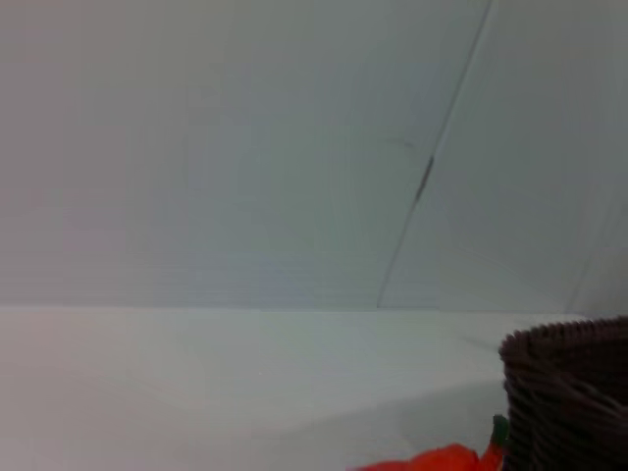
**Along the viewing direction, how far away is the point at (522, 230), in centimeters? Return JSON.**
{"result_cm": 69.2}

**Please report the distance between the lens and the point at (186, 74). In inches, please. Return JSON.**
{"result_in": 18.9}

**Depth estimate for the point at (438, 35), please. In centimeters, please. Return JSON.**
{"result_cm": 54.4}

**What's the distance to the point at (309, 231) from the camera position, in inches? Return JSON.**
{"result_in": 23.1}

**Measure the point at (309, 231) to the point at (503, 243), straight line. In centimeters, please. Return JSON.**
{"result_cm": 24.8}

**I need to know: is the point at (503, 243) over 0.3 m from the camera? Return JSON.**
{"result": true}

